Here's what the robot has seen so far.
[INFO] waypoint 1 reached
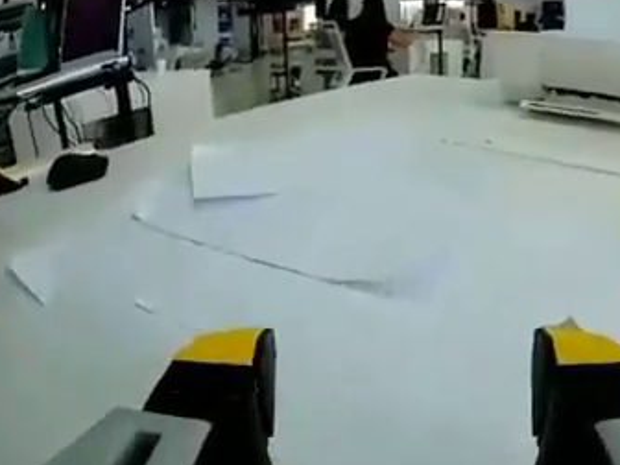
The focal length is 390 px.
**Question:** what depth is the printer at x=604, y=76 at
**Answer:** about 19.8 inches

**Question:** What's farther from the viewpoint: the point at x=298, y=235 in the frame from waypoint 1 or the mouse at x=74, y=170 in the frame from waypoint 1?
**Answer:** the mouse at x=74, y=170 in the frame from waypoint 1

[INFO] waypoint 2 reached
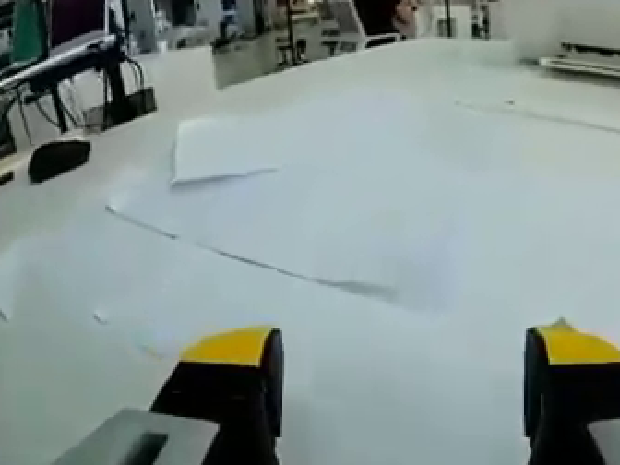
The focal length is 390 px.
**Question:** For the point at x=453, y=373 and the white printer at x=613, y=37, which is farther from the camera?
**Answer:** the white printer at x=613, y=37

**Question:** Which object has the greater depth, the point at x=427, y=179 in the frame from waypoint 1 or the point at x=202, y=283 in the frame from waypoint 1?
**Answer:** the point at x=427, y=179 in the frame from waypoint 1

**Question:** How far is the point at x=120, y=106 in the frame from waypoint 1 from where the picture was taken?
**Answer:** about 33.2 inches

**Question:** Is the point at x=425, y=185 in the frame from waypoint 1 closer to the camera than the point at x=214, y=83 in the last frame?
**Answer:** yep

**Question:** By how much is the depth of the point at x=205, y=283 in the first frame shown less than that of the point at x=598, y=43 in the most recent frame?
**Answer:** 8.1 inches

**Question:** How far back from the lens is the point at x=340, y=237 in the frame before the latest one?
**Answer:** about 11.8 inches

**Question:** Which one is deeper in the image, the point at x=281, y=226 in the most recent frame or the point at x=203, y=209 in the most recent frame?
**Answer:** the point at x=203, y=209 in the most recent frame

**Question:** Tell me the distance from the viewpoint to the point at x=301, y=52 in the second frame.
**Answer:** about 169.9 inches

